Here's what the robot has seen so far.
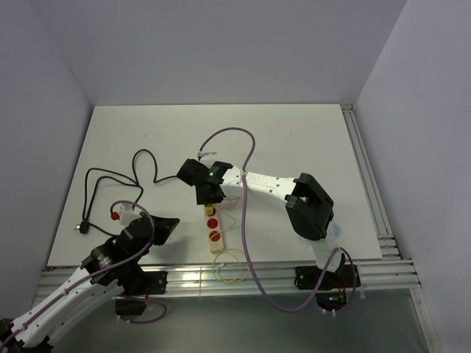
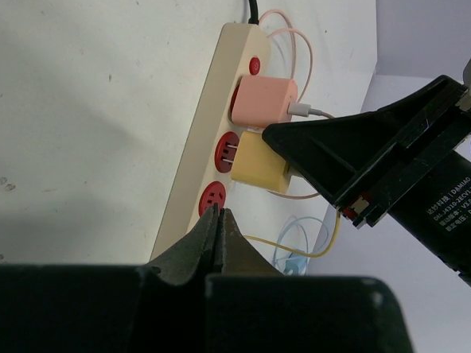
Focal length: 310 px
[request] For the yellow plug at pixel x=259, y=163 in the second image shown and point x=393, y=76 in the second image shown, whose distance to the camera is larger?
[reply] Point x=393, y=76 in the second image shown is further away.
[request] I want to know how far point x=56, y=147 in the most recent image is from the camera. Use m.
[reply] Estimated at 0.176 meters.
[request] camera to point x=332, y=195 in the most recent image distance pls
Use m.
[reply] 0.196 meters, roughly.
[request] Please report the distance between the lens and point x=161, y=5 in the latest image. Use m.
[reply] I'd say 0.211 meters.
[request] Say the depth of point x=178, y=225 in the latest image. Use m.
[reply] It's roughly 0.255 meters from the lens.
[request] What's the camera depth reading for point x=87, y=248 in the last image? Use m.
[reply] 0.210 meters from the camera.
